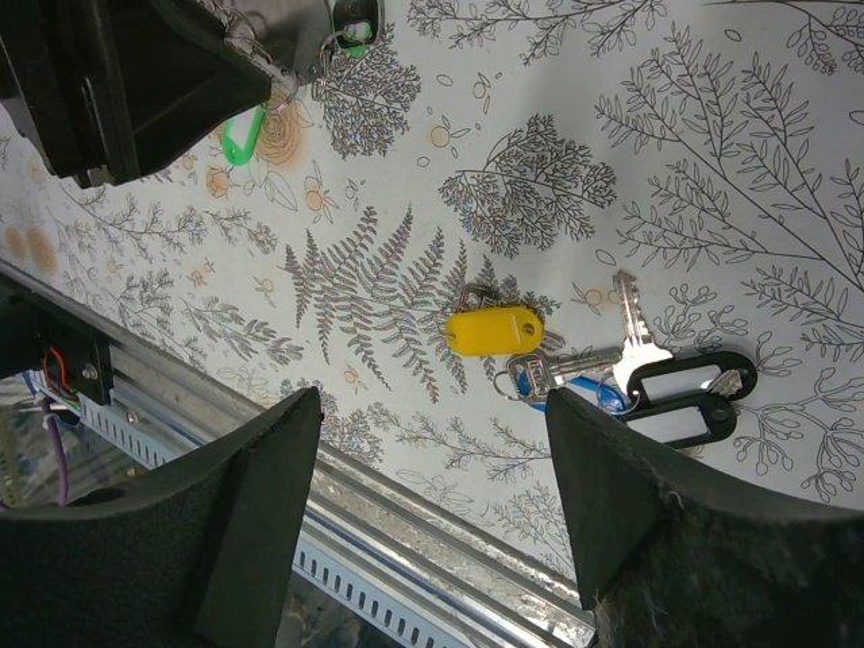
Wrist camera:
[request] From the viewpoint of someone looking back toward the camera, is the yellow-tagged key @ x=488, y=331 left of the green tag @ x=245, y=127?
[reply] yes
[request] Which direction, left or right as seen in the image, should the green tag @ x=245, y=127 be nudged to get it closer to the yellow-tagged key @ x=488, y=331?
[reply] right
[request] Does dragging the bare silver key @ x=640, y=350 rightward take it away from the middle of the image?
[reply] yes
